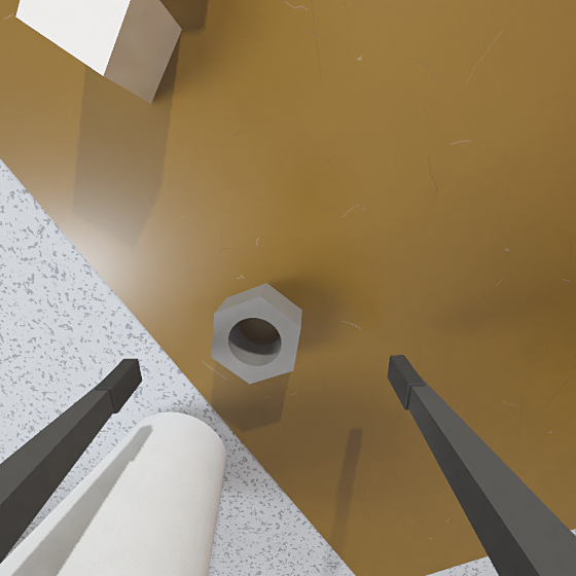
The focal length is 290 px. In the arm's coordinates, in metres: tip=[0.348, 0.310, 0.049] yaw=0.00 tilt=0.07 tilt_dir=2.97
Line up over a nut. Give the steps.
Nut: at (248, 352)
Going straight down, the gripper lands at: (273, 334)
Gap right in the picture ≈ -0.011 m
Gap up in the picture ≈ -0.005 m
Picture right, in the arm's axes = (cos(yaw), sin(yaw)) = (cos(0.00), sin(0.00)) = (1.000, 0.000)
Picture up, in the arm's axes = (-sin(yaw), cos(yaw)) = (0.000, 1.000)
Move = gap right × picture right + gap up × picture up = -0.011 × (1.000, 0.000) + (-0.005) × (0.000, 1.000) = (-0.011, -0.005) m
Target = tip + move = (0.348, 0.310) + (-0.011, -0.005) = (0.337, 0.305) m
Length of the move = √((-0.011)² + (-0.005)²) = 0.012 m
Lined up to begin with (within 0.02 m)? 0.012 < 0.02, so yes
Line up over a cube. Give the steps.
Cube: at (110, 37)
Going straight down, the gripper lands at: (273, 334)
Gap right in the picture ≈ -0.043 m
Gap up in the picture ≈ 0.116 m
Picture right, in the arm's axes = (cos(yaw), sin(yaw)) = (cos(0.00), sin(0.00)) = (1.000, 0.000)
Picture up, in the arm's axes = (-sin(yaw), cos(yaw)) = (0.000, 1.000)
Move = gap right × picture right + gap up × picture up = -0.043 × (1.000, 0.000) + 0.116 × (0.000, 1.000) = (-0.043, 0.116) m
Target = tip + move = (0.348, 0.310) + (-0.043, 0.116) = (0.305, 0.426) m
Length of the move = √((-0.043)² + 0.116²) = 0.124 m
Lined up to begin with (within 0.02 m)? 0.124 ≥ 0.02, so no
